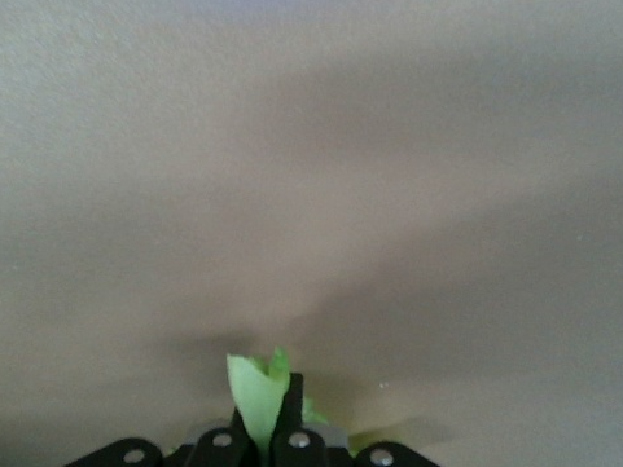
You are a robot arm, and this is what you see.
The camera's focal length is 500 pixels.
| the surface at (33, 93) observed depth (centimetres) | 15 |
| the surface at (490, 318) camera distance (centimetres) | 18 |
| the surface at (431, 157) distance from viewpoint (centimetres) | 16 |
| the surface at (538, 362) depth from viewpoint (centimetres) | 18 |
| the surface at (70, 127) depth estimate (centimetres) | 15 |
| depth at the surface at (532, 250) (centimetres) | 17 |
